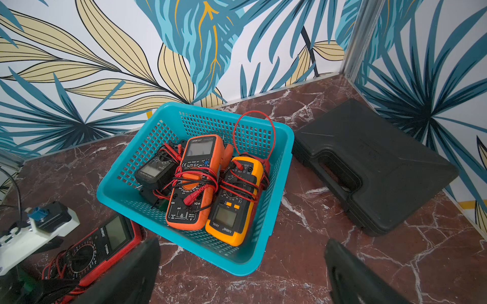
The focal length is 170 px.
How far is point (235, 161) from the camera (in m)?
0.328
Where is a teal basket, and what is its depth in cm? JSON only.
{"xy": [180, 121], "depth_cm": 47.8}
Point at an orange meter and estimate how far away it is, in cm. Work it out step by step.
Location: (195, 185)
Endpoints: (185, 230), (206, 135)
Size in the image = √((206 − 185)² + (230 − 135)²) = 97 px
Actual size ≈ 17.5 cm
Distance = focal length × actual size ÷ size in the image = 170 × 17.5 ÷ 97 = 30.7 cm
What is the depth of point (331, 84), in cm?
54.1
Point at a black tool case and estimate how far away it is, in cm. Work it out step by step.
Location: (383, 173)
Endpoints: (332, 192), (402, 131)
Size in the image = √((402 − 332)² + (192 − 131)²) = 93 px
Actual size ≈ 18.7 cm
Distance = focal length × actual size ÷ size in the image = 170 × 18.7 ÷ 93 = 34.2 cm
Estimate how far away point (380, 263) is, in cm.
29.9
